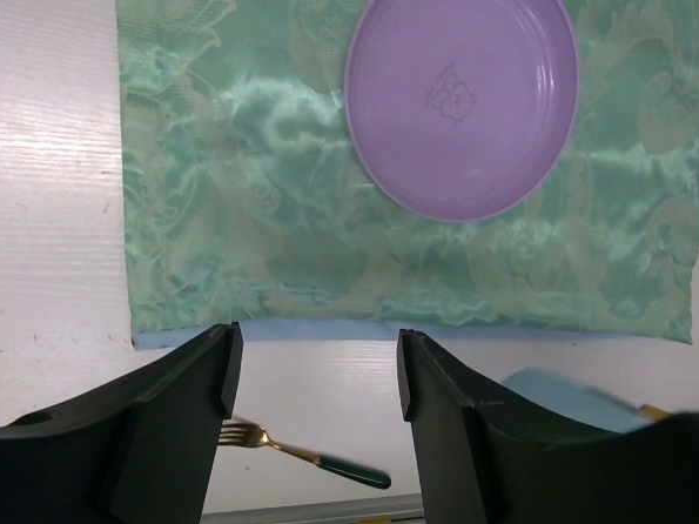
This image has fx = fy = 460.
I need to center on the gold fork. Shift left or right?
left

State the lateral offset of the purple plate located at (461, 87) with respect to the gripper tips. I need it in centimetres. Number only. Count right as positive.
10.5

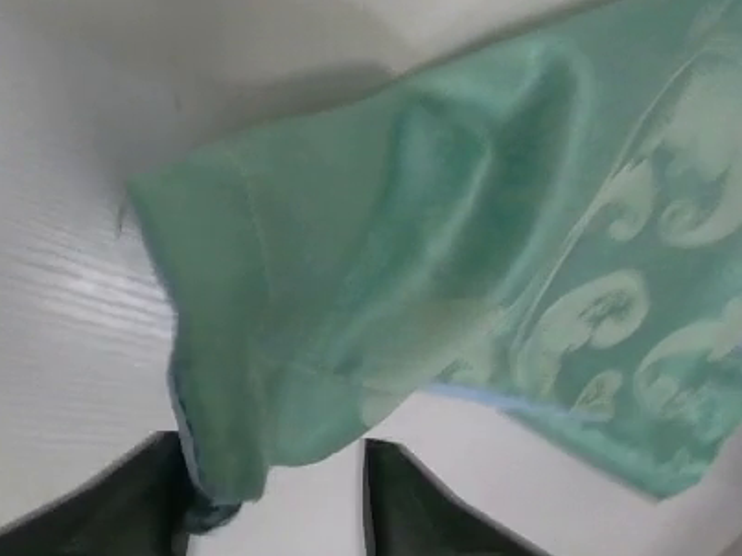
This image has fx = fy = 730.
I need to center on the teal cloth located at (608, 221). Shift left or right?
right

